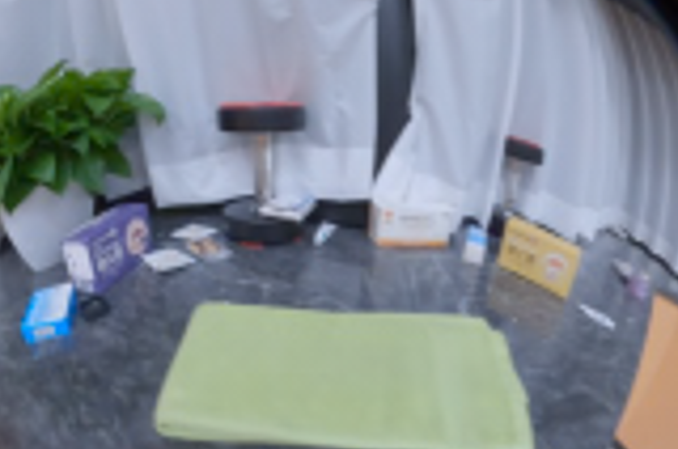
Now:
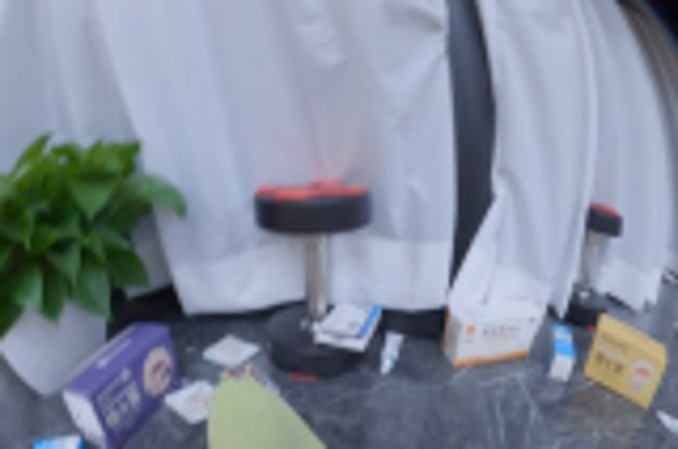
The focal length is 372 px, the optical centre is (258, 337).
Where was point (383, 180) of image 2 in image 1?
[318, 101]
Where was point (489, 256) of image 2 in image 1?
[407, 163]
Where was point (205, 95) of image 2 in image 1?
[186, 37]
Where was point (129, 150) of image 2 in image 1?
[124, 74]
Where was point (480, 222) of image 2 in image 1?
[398, 135]
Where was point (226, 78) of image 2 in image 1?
[203, 26]
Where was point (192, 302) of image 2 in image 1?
[164, 197]
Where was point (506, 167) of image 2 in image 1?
[422, 96]
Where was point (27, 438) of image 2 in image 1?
[23, 297]
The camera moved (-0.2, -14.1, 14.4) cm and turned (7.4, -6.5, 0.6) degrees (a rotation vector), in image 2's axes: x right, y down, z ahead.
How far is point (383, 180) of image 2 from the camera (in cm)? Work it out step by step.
Match in image 1: (318, 101)
Lens distortion: too large to triangulate
Estimated depth ~ 47.6 cm
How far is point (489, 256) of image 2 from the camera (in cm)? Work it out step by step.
Match in image 1: (407, 163)
Lens distortion: too large to triangulate
Estimated depth ~ 50.9 cm
